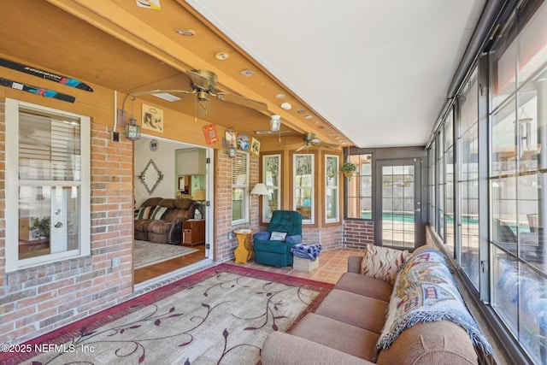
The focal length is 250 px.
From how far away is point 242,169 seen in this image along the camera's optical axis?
5.19 metres

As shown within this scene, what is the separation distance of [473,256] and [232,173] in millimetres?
3837

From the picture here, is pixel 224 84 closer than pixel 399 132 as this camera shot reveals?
Yes

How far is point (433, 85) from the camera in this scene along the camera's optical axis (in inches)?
92.4

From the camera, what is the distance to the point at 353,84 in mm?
2367

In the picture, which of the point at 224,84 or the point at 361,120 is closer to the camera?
the point at 224,84

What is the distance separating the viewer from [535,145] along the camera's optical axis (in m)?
1.02

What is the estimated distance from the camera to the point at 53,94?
237 cm

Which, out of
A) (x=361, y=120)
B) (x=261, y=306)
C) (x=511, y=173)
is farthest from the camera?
(x=361, y=120)

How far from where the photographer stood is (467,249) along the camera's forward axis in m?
2.03

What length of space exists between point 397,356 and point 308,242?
14.3 feet

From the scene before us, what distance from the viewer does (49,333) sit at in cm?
229

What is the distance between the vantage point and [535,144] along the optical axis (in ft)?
3.35

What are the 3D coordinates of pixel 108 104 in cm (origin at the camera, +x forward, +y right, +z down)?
(279, -182, -86)

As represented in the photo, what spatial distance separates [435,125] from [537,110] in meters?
2.98

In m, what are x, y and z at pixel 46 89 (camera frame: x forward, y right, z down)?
(2.32, -2.09, -0.86)

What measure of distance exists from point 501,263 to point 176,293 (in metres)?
3.17

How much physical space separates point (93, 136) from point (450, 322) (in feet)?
10.8

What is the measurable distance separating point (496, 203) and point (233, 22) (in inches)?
74.3

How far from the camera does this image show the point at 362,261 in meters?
2.78

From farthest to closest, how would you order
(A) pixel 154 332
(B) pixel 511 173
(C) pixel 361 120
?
1. (C) pixel 361 120
2. (A) pixel 154 332
3. (B) pixel 511 173

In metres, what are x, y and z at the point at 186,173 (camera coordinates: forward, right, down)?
(6.79, -2.34, -0.25)
